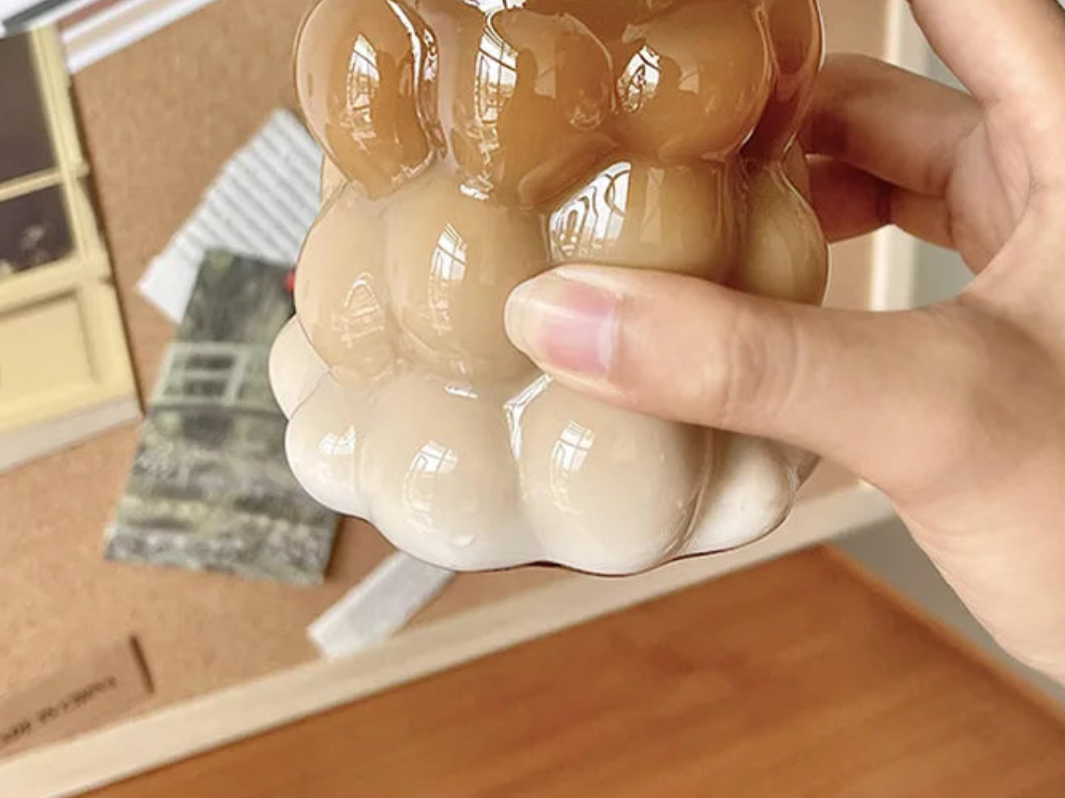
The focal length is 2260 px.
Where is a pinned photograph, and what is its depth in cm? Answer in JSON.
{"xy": [222, 442], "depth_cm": 48.3}
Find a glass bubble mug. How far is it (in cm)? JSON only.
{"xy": [534, 163], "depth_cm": 33.1}
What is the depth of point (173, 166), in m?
0.463
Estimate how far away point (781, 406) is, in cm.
33.4
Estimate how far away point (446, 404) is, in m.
0.346
